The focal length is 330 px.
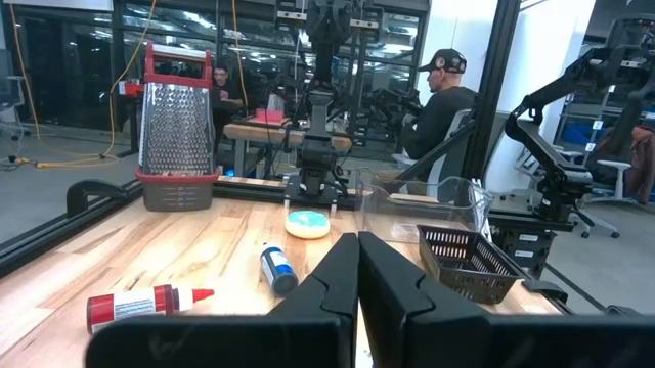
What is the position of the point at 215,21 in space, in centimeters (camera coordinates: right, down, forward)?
(-155.1, -224.9, 446.5)

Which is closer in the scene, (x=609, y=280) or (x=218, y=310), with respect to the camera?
(x=218, y=310)

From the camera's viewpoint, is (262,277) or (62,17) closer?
(262,277)

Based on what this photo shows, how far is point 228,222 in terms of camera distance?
2.071ft

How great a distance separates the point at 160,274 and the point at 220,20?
4.792 metres

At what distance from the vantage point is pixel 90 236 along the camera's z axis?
514 mm

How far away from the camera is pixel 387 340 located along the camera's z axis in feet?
0.234

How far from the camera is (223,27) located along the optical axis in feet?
14.580

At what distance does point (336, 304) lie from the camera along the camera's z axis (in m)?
0.061

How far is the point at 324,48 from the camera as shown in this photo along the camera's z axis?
2.182 feet

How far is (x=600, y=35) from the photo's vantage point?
169.31 inches

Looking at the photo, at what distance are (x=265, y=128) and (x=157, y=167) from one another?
1.516 metres

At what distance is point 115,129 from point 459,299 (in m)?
5.626

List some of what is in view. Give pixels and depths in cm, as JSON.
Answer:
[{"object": "blue-iced doughnut", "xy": [307, 222], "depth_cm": 61.0}, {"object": "grater", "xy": [177, 133], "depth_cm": 62.1}]

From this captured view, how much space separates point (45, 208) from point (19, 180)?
887 millimetres

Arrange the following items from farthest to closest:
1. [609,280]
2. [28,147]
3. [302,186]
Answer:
[28,147], [609,280], [302,186]

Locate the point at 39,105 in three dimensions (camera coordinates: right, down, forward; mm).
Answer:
(-4117, -1161, 4649)

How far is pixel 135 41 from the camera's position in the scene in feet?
14.816
